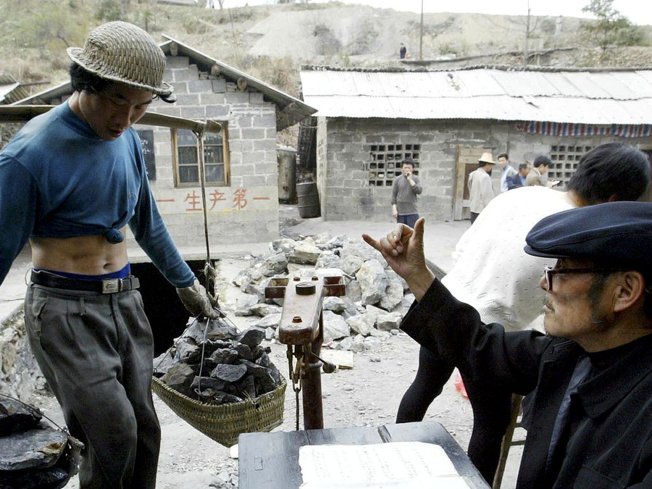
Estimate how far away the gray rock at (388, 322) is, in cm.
568.0
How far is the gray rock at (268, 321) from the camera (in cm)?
562.1
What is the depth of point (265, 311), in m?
6.07
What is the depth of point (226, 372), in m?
2.52
